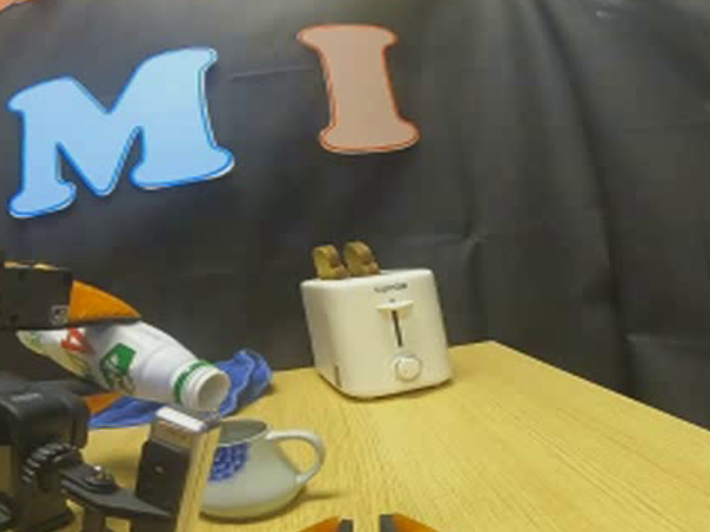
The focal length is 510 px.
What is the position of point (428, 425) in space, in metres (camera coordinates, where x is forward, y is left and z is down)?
(0.443, -0.069, 0.163)

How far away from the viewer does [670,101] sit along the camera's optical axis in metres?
0.591

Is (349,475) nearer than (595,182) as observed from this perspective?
Yes

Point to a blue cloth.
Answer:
[244, 378]

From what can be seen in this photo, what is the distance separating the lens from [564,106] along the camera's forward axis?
2.413 feet

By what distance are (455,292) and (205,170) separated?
44.7 cm

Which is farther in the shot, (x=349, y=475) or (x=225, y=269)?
(x=225, y=269)

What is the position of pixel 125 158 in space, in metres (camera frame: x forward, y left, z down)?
(0.742, 0.362, -0.212)

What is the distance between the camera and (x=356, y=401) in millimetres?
556

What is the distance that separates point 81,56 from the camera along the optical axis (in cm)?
73.1

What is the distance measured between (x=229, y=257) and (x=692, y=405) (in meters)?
0.750

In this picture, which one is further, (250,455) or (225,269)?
(225,269)

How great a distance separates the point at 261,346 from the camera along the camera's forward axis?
0.769 m

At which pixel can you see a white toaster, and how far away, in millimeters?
[375,333], 561 millimeters

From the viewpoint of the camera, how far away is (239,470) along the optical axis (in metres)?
0.299

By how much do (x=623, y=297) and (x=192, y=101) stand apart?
0.762m

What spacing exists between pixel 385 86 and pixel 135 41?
445 millimetres

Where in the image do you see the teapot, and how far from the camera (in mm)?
[255,470], 302 mm

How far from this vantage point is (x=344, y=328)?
56.2 cm

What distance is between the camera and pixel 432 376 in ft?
1.860
